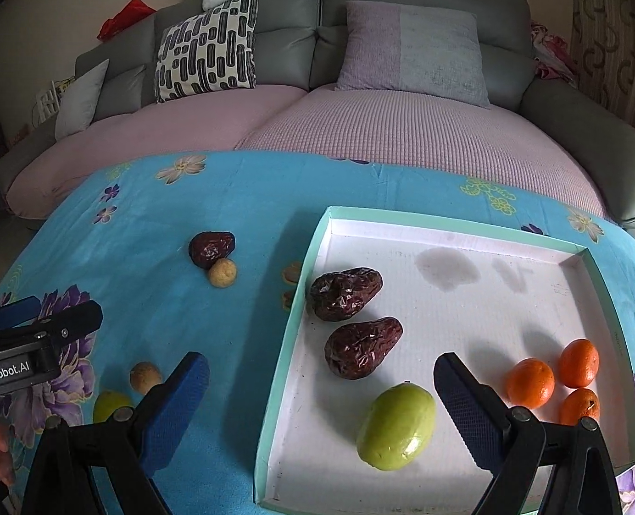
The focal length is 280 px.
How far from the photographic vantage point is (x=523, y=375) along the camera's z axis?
13.0cm

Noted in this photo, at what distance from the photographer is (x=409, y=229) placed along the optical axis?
239mm

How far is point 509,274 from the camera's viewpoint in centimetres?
21.4

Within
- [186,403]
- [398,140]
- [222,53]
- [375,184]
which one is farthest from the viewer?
[222,53]

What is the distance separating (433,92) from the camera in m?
0.560

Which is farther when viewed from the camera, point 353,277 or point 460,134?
point 460,134

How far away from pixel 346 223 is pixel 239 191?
0.145 metres

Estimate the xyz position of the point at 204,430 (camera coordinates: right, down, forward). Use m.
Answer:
(-0.073, 0.110, 0.145)

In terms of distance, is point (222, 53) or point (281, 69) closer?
point (222, 53)

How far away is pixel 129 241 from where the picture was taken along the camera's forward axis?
277mm

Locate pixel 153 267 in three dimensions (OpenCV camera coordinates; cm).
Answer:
(-16.4, 0.8, 24.7)

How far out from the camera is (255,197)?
30.8cm

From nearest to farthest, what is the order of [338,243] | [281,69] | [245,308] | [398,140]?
[245,308], [338,243], [398,140], [281,69]

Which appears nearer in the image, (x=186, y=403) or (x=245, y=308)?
(x=186, y=403)

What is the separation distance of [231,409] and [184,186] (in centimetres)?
29.5

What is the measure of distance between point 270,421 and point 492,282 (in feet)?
0.673

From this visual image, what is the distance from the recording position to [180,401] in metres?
0.078

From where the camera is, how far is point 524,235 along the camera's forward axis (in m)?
0.213

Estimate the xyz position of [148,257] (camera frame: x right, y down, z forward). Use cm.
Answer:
(-17.6, -0.2, 25.6)

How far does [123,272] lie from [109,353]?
0.095 metres

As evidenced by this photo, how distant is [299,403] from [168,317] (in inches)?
5.13

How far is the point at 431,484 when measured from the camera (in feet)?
0.373

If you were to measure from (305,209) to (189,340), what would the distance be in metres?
0.171
